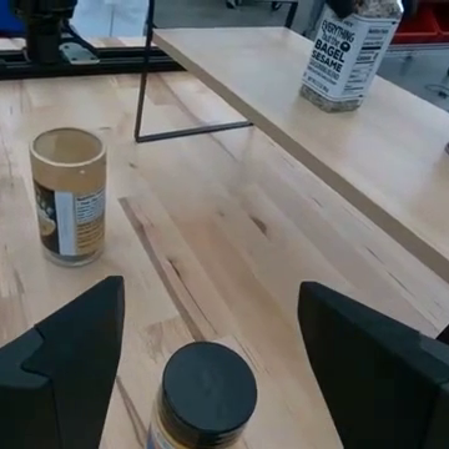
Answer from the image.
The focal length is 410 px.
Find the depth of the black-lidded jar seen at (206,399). 17.9 cm
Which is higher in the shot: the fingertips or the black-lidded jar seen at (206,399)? the fingertips
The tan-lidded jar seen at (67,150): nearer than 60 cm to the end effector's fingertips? yes
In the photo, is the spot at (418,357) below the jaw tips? yes
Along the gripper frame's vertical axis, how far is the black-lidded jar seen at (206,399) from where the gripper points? down by 7.8 cm
